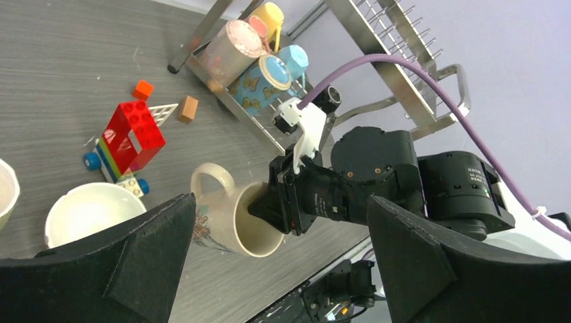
**Tell me if the fingertips are on the left or right side of the white bowl at [97, 205] as seen in the image.**
Right.

**Straight-line distance from the fingertips of the gripper to the beige mug at [231, 231]: greater than 8 cm?**
Yep.

**Would the gripper fingertips overshoot the white bowl at [97, 205] given a forward move of 5 cm?**
Nope.

